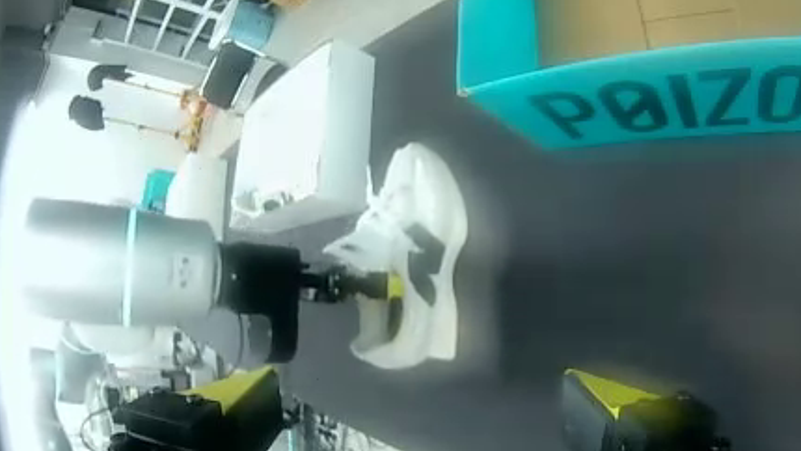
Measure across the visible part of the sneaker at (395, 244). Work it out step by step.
Real span ≈ 27.6 cm
Edges: (384, 368), (404, 147)
Span in the image = √((404 - 384)² + (368 - 147)²) = 222 px
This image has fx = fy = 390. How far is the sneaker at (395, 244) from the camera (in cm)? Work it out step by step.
Depth = focal length × real span / span in the image = 390 × 27.6 / 222 = 48.5 cm
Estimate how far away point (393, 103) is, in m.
0.620
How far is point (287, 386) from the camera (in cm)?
75.7
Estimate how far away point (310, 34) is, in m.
2.642
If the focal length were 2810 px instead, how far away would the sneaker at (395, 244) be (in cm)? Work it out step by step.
Depth = focal length × real span / span in the image = 2810 × 27.6 / 222 = 349.4 cm
